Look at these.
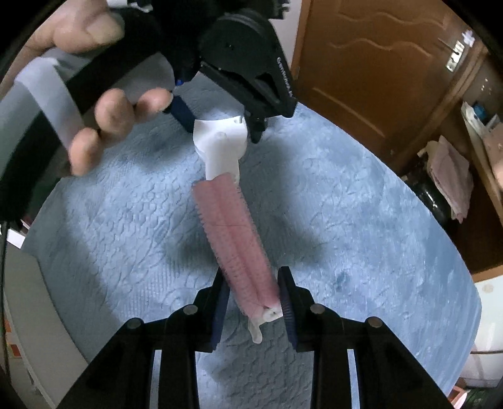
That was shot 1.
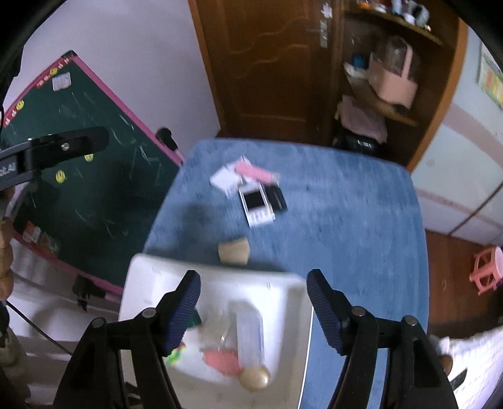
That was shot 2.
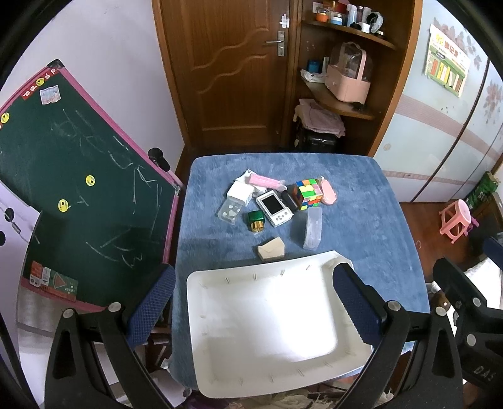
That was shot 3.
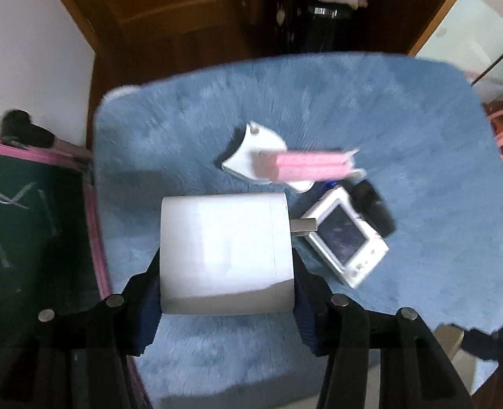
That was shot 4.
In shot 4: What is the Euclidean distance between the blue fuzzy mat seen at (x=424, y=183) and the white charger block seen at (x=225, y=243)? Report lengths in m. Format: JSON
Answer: {"answer_m": 0.287}
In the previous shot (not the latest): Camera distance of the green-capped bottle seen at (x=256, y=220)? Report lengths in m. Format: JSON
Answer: {"answer_m": 0.448}
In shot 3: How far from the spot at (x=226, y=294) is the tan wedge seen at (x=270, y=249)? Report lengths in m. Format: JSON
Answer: {"answer_m": 0.137}
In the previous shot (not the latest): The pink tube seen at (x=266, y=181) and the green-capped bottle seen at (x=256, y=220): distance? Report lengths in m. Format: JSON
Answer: {"answer_m": 0.117}
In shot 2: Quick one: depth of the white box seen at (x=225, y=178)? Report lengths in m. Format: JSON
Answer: {"answer_m": 0.435}
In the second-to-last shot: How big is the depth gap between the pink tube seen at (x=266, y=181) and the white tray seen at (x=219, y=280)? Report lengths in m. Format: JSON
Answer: {"answer_m": 0.131}
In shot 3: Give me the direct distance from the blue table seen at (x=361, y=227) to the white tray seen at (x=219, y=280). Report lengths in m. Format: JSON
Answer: {"answer_m": 0.385}
